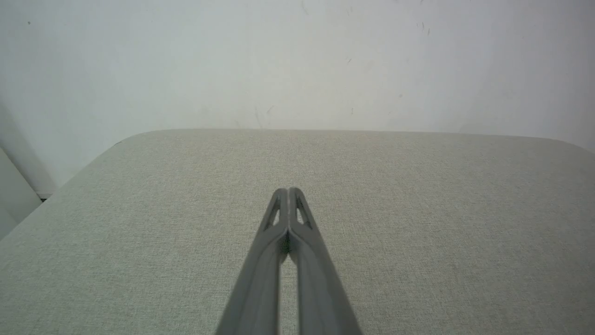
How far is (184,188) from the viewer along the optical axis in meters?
0.302

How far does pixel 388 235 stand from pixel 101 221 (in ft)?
1.068

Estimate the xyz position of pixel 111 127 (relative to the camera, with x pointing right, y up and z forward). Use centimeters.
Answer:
(-52.0, 9.8, 62.9)

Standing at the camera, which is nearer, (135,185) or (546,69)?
(135,185)

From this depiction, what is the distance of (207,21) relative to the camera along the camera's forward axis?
0.493 meters

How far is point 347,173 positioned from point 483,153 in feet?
0.855

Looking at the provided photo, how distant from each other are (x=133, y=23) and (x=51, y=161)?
545 millimetres

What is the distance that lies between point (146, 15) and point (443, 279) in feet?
2.250

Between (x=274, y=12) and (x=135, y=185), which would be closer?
(x=135, y=185)

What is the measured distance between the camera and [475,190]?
297mm

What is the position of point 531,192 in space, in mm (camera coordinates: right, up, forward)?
(319, -41, 296)

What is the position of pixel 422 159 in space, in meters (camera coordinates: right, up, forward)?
(0.201, 0.004, 0.361)

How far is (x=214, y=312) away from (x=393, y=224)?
19.3 centimetres

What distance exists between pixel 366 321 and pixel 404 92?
570 millimetres

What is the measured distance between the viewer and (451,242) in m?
0.232

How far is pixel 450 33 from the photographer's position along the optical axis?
518 millimetres

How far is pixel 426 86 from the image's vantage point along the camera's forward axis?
591 mm

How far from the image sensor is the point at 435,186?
301mm

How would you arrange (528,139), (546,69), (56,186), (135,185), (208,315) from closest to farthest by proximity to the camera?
1. (208,315)
2. (135,185)
3. (528,139)
4. (546,69)
5. (56,186)

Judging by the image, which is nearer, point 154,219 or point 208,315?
point 208,315

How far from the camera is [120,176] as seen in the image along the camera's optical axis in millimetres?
334

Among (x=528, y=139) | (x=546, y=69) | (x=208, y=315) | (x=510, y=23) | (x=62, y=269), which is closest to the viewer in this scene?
(x=208, y=315)

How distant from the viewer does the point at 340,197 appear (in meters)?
0.282
